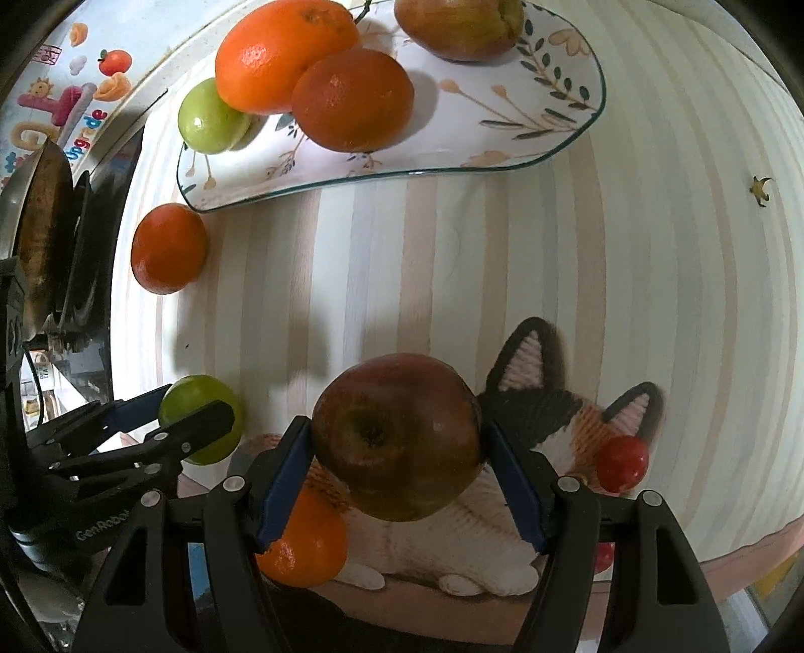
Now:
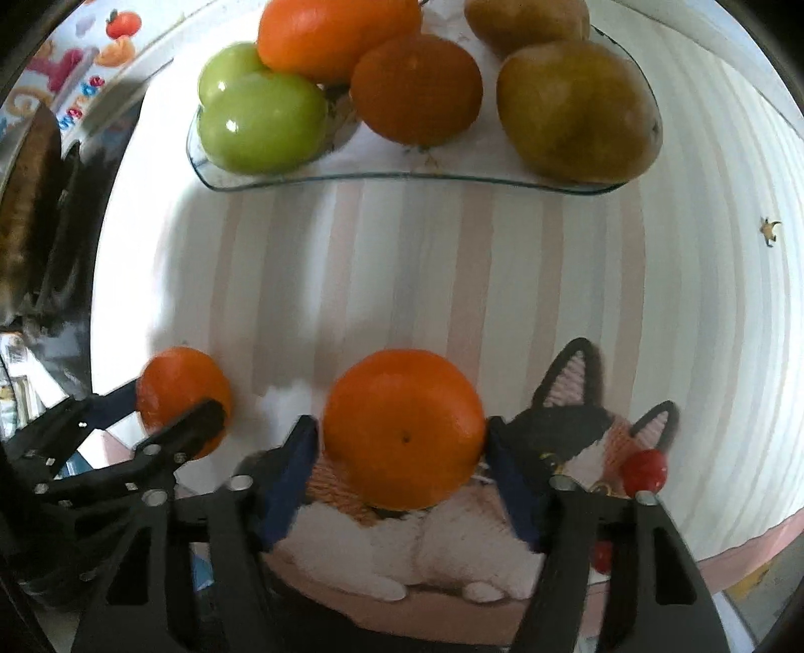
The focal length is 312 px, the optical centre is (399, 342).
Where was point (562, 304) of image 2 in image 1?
[510, 284]
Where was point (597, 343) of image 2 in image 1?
[553, 323]
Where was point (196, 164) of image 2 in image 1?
[184, 189]
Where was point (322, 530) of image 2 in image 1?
hidden
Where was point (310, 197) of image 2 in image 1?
[280, 209]
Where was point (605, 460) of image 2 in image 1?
[575, 448]
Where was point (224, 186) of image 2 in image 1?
[206, 208]
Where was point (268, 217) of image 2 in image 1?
[246, 231]
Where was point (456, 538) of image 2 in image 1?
[424, 526]
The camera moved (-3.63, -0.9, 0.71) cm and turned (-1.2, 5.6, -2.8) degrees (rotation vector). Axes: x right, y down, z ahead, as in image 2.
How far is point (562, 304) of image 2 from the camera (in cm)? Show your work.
Match in image 1: (510, 284)
Lens distortion: too large to triangulate
Depth by eye ~ 12.7 cm
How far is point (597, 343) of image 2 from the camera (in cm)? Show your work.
Match in image 1: (553, 323)
Lens distortion: too large to triangulate
Depth by eye ~ 12.4 cm
